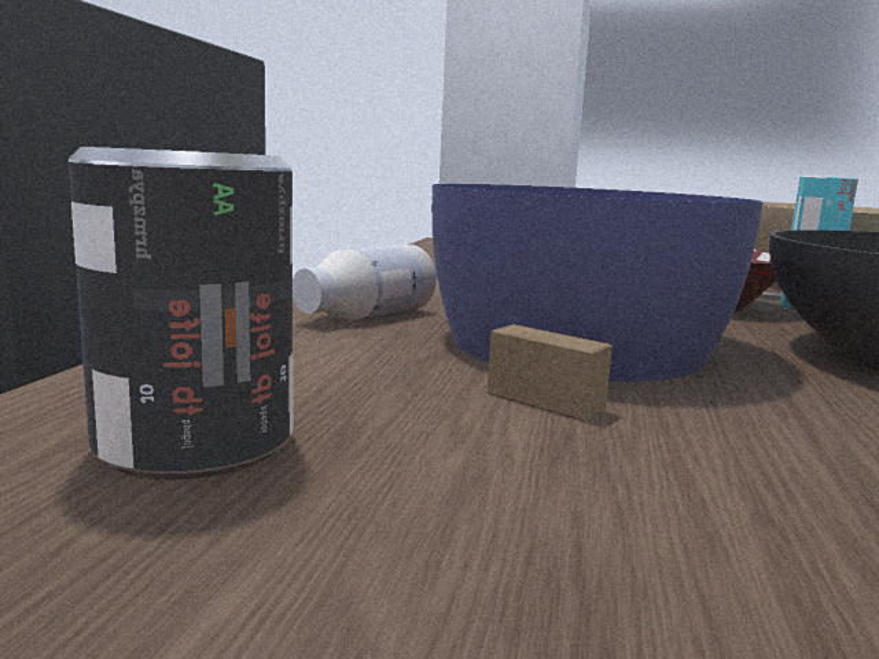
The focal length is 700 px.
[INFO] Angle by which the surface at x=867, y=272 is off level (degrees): 81
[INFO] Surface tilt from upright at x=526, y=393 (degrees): 0
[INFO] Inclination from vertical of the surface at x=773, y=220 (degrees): 23
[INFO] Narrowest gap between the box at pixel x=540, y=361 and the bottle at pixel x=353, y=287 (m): 0.145
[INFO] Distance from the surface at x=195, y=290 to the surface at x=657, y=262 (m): 0.224
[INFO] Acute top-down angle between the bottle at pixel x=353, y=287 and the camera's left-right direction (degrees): 50
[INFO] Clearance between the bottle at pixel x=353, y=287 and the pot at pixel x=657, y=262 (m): 0.031
